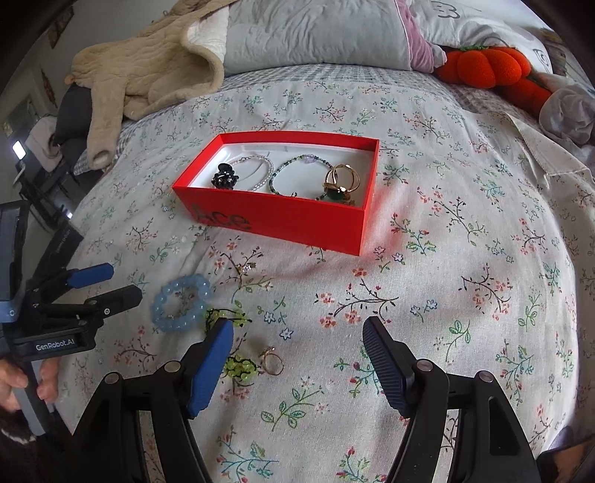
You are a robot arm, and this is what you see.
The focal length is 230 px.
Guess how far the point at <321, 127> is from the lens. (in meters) 0.320 meters
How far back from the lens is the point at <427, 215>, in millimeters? 191 millimeters
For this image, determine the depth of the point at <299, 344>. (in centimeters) 15.4 centimeters
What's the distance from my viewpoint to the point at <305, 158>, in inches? 7.9 inches
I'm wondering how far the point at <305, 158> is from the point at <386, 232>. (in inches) 4.0 inches
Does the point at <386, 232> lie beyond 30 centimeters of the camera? No
